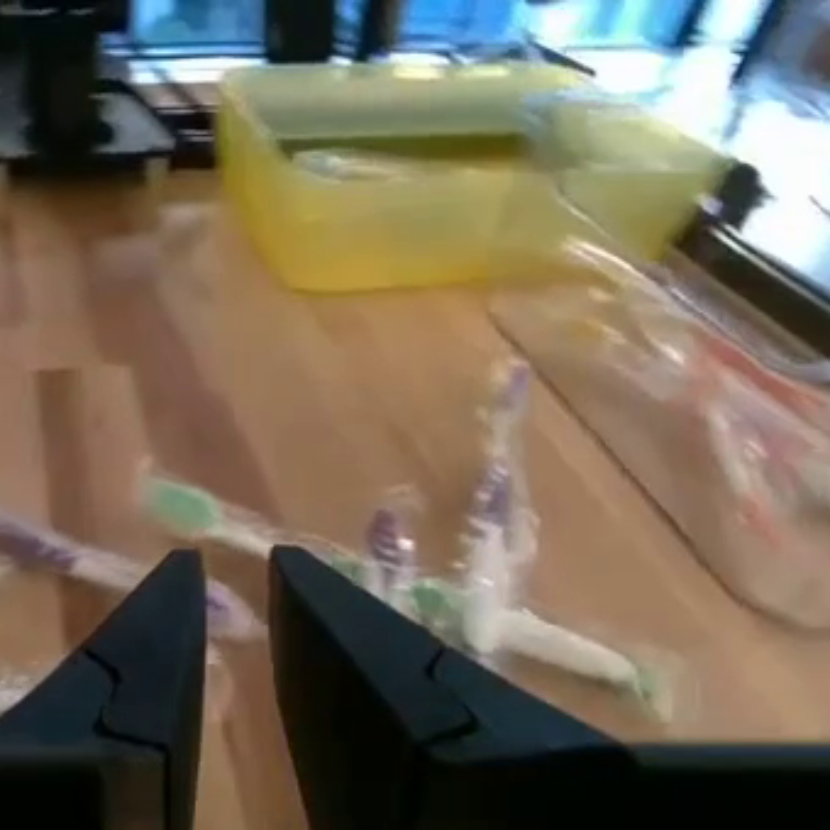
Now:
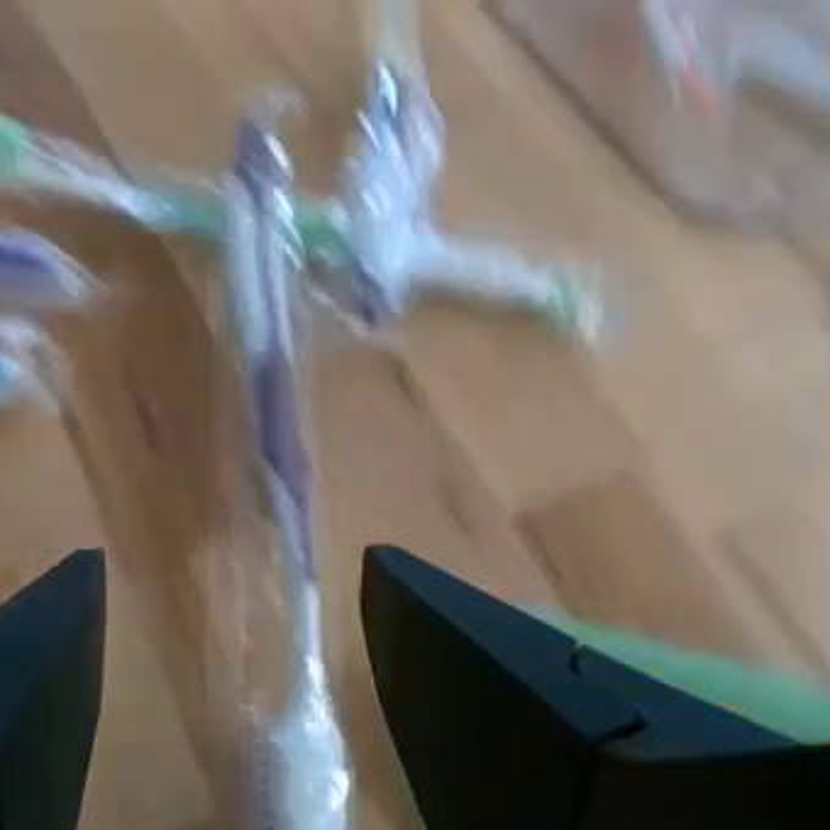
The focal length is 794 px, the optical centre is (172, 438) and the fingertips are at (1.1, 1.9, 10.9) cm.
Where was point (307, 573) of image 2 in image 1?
out of view
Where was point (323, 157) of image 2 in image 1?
[439, 544]
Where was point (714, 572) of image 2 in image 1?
out of view
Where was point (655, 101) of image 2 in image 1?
[725, 524]
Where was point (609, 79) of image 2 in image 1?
[685, 501]
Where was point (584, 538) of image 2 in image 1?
out of view
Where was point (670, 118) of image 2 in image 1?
[740, 540]
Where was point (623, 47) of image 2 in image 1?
[699, 472]
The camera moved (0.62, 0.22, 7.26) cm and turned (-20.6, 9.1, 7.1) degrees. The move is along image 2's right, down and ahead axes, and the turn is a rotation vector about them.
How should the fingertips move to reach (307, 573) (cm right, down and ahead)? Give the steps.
In image 1: out of view, so can't triangulate
Depth by eye ≈ 16.9 cm
Right of the camera = (x - centre x) × depth / focal length = (307 - 172) × 16.9 / 794 = 2.9 cm
Down from the camera = (y - centre y) × depth / focal length = (573 - 438) × 16.9 / 794 = 2.9 cm
Offset = (right, down, depth) - fingertips = (2.9, 2.9, 16.9) - (1.1, 1.9, 10.9) = (1.8, 1.0, 6.0) cm
If I closed now, would that point be between the fingertips? no
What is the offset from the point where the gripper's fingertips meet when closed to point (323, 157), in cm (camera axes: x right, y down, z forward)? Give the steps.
In image 1: (439, 544)
Lens distortion: small
Without the rotation = (439, 544) rotated by (20.6, -9.1, -7.1) degrees = (301, 230)
Shift in y = 230 - 157 = 73 px
Pixels from centre = 230 - 438 = -208 px
Depth = (focal length × move down - pixels from centre × move ahead) / shift = (794 × 0.22 - (-208) × 7.26) / 73 = (174.68 - (-1510.08)) / 73 = 1684.76 / 73 = 23.1 cm
Right of the camera = (x - centre x) × depth / focal length = (323 - 172) × 23.1 / 794 = 4.4 cm
Down from the camera = (y - centre y) × depth / focal length = (157 - 438) × 23.1 / 794 = -8.2 cm
Offset = (right, down, depth) - fingertips = (4.4, -8.2, 23.1) - (1.1, 1.9, 10.9) = (3.3, -10.1, 12.2) cm
If I closed now, would that point be between the fingertips? no
